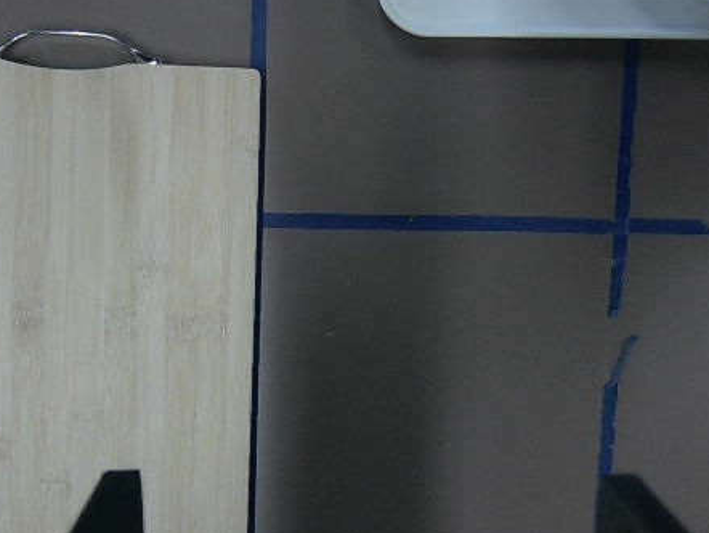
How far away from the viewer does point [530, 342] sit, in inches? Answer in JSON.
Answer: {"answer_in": 19.8}
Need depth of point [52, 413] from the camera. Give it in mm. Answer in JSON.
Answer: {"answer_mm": 466}
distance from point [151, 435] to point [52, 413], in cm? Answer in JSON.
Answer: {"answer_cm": 6.5}
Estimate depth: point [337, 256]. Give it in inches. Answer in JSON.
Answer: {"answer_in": 19.1}
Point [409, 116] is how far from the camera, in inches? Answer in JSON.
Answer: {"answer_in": 18.8}
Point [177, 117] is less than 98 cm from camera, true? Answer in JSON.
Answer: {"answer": true}
